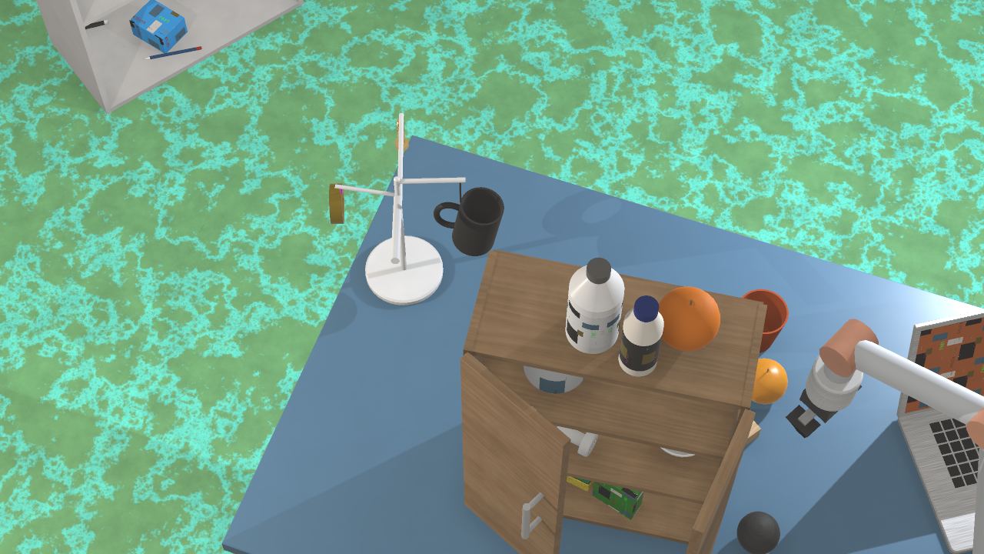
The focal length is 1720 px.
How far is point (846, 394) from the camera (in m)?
2.339
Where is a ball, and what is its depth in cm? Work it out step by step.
Pixel: (758, 532)
Endpoints: (736, 532), (779, 532)
Apparent size = 779 - 736 = 43 px
Physical size ≈ 6.3 cm
Depth = focal length · physical size / apparent size = 1720 · 6.3 / 43 = 252.0 cm
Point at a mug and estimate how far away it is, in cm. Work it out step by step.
Pixel: (474, 220)
Endpoints: (452, 236), (501, 199)
Apparent size = √((501 - 452)² + (236 - 199)²) = 61 px
Physical size ≈ 9.8 cm
Depth = focal length · physical size / apparent size = 1720 · 9.8 / 61 = 276.3 cm
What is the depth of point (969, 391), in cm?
216.7
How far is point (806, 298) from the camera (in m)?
2.809
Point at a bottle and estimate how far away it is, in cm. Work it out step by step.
Pixel: (594, 307)
Endpoints: (567, 303), (621, 308)
Apparent size = √((621 - 567)² + (308 - 303)²) = 54 px
Physical size ≈ 6.6 cm
Depth = focal length · physical size / apparent size = 1720 · 6.6 / 54 = 210.2 cm
